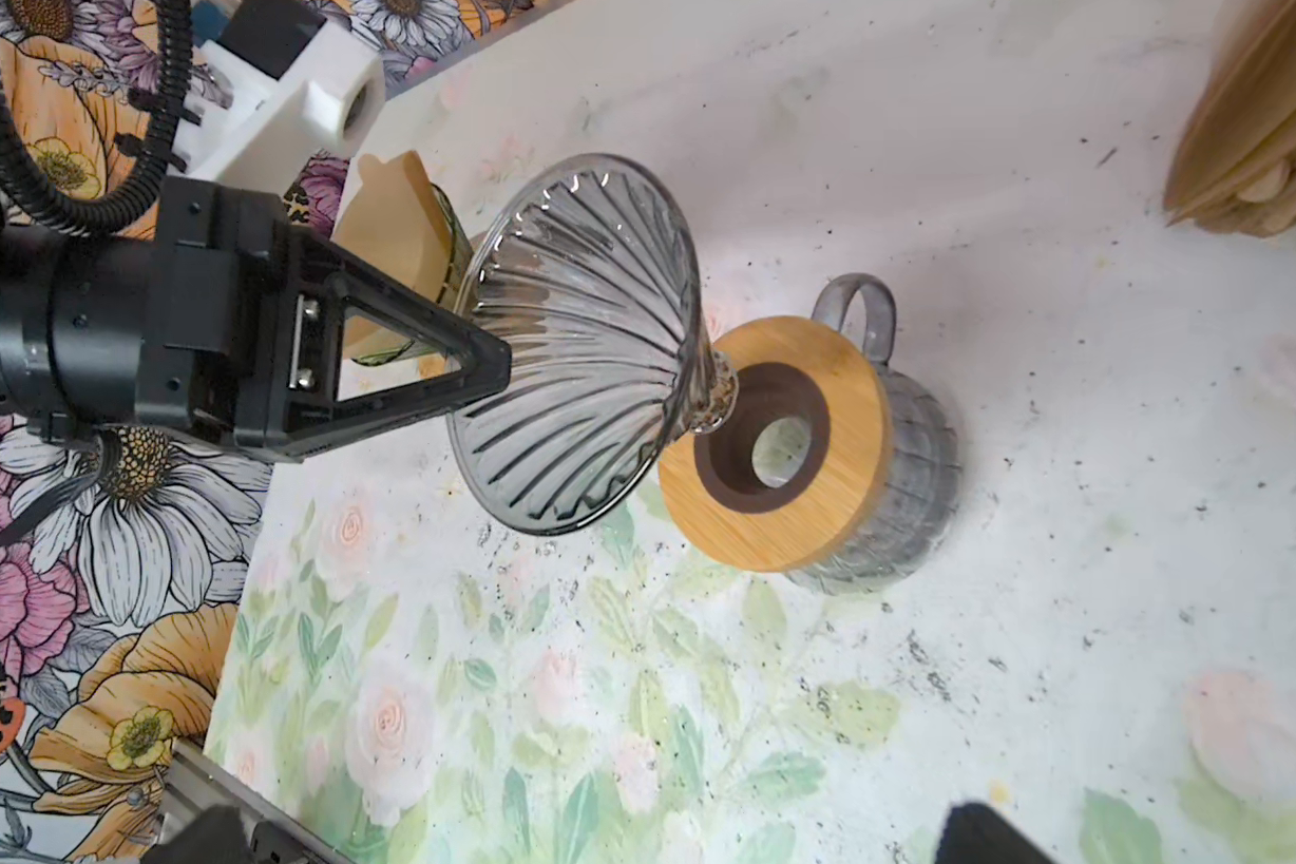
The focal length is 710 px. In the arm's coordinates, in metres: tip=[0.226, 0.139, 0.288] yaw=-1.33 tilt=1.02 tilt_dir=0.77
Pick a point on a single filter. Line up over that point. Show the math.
Single filter: at (395, 229)
Spot straight below the gripper: (1008, 756)
Offset right in the image ≈ -0.192 m
Offset up in the image ≈ 0.227 m
Image right, in the arm's axes = (cos(yaw), sin(yaw)) = (cos(-1.33), sin(-1.33)) = (0.238, -0.971)
Image up, in the arm's axes = (-sin(yaw), cos(yaw)) = (0.971, 0.238)
Move = offset right · image right + offset up · image up = -0.192 · (0.238, -0.971) + 0.227 · (0.971, 0.238) = (0.175, 0.240) m
New position = tip + move = (0.226, 0.139) + (0.175, 0.240) = (0.401, 0.379) m
Distance to move = √(0.175² + 0.240²) = 0.297 m
Lined up before the move (within 0.02 m)? 0.297 ≥ 0.02, so no
